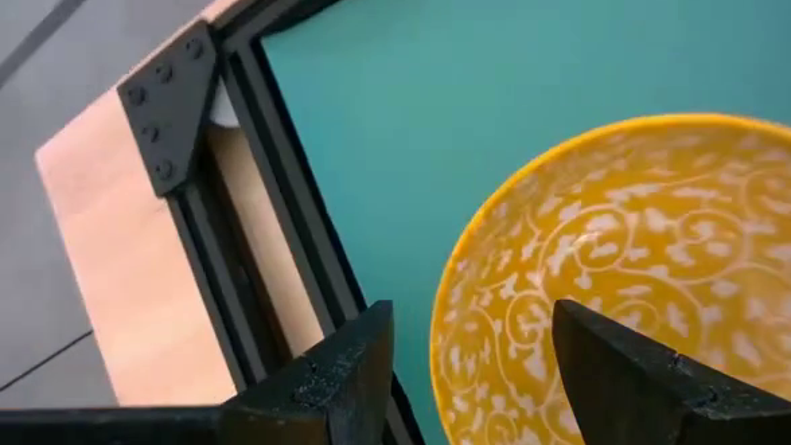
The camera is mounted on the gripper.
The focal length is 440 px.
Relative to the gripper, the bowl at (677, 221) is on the right.
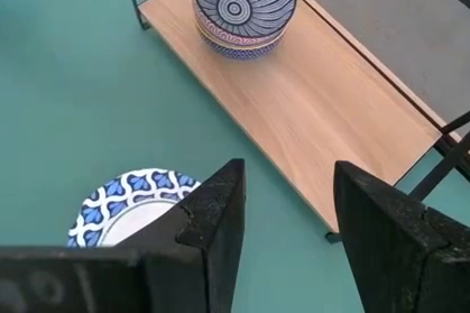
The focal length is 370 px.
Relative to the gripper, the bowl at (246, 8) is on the left.
